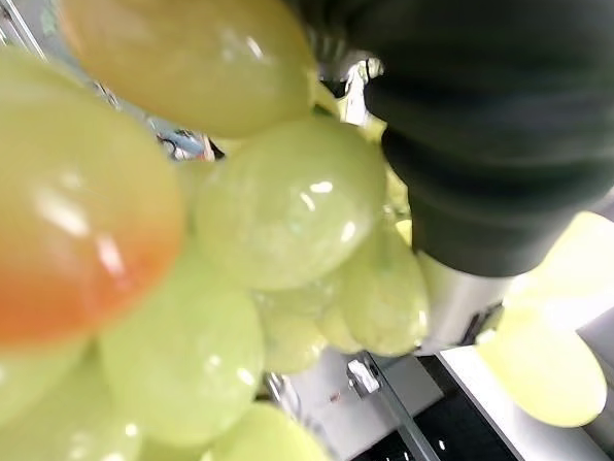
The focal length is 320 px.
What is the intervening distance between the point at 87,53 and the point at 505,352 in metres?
0.169

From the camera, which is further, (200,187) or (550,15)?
(200,187)

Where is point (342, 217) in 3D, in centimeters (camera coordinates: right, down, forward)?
(0.7, -0.3, 6.8)

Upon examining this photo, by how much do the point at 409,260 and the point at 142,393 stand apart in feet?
0.226

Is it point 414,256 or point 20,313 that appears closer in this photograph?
point 20,313

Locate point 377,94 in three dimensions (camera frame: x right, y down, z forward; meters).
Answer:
(0.014, -0.026, 0.064)

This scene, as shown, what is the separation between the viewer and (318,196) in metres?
0.066

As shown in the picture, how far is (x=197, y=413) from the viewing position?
0.068 metres

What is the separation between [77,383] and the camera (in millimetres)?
70

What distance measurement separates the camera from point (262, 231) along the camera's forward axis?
0.217 ft

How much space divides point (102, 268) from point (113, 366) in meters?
0.024

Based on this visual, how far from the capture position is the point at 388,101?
0.204ft

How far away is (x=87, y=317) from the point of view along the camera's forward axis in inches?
2.37

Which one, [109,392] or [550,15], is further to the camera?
[109,392]

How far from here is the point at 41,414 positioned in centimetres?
6.5

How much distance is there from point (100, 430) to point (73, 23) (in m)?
0.081

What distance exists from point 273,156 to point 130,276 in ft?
0.121

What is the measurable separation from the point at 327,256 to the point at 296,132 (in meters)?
0.027

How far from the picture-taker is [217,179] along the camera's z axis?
0.072m

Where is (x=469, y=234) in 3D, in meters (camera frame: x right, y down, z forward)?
(0.035, 0.001, 0.070)

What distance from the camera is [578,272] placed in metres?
0.111
